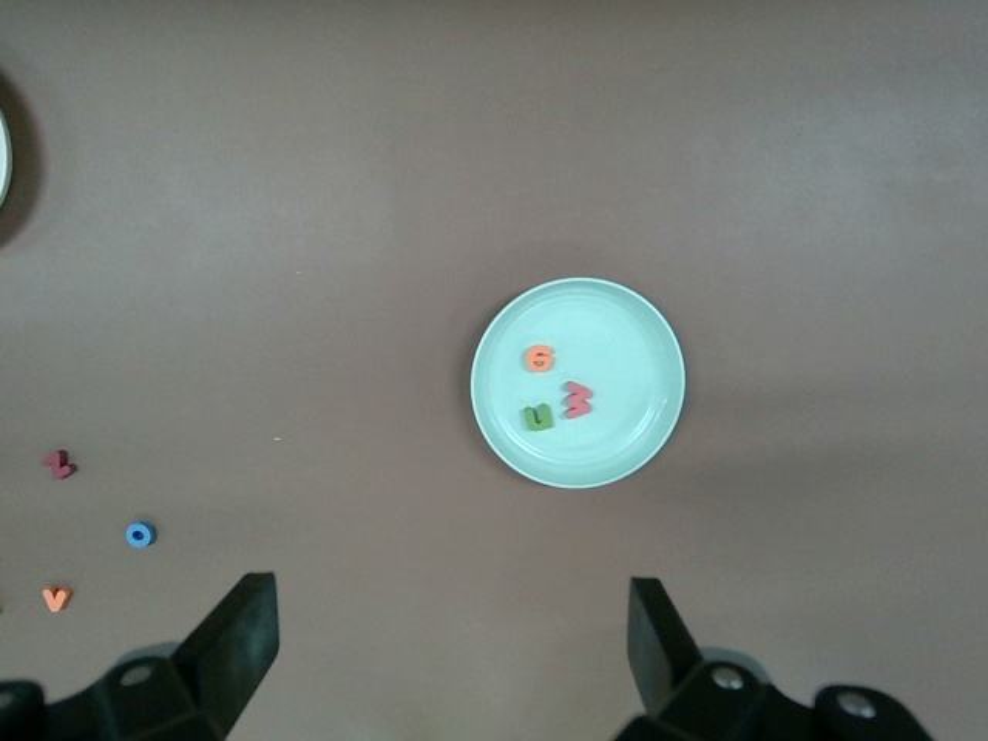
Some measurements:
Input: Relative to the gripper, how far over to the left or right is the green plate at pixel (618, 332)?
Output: right 0.128 m
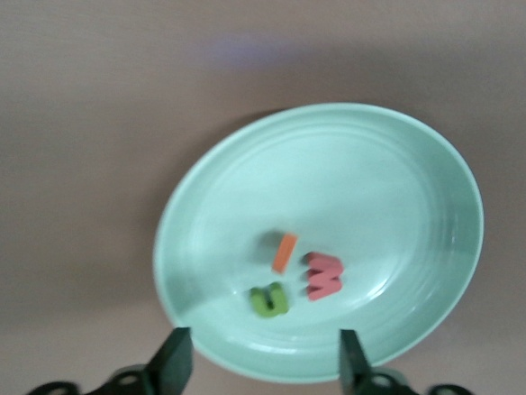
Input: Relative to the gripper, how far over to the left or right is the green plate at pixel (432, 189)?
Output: right 0.099 m
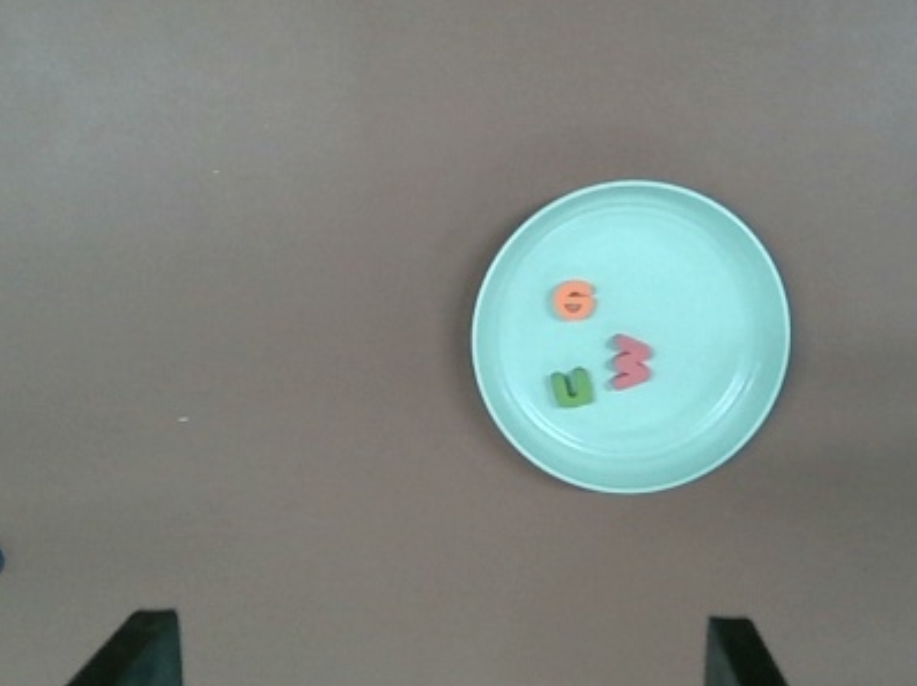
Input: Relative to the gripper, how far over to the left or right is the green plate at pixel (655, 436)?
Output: right 0.110 m
